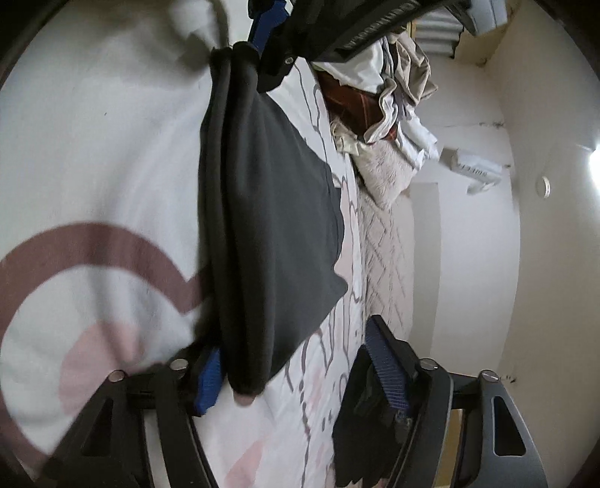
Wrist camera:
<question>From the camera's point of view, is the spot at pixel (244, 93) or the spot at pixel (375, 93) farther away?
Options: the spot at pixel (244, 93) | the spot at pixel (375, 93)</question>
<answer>the spot at pixel (375, 93)</answer>
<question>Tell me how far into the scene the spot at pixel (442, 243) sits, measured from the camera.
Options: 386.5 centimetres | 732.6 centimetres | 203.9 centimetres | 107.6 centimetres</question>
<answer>107.6 centimetres</answer>
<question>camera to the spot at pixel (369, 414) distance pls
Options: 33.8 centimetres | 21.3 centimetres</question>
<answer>33.8 centimetres</answer>
